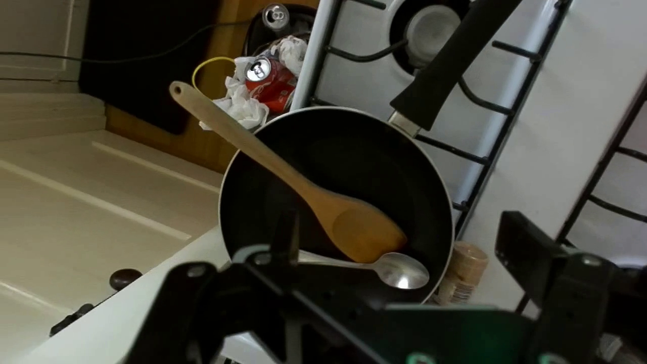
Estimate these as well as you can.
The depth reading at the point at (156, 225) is 1054 millimetres.
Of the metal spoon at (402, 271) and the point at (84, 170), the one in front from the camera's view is the metal spoon at (402, 271).
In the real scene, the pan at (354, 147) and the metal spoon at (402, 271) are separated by 152 millimetres, point to point.
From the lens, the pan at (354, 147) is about 421 millimetres away.
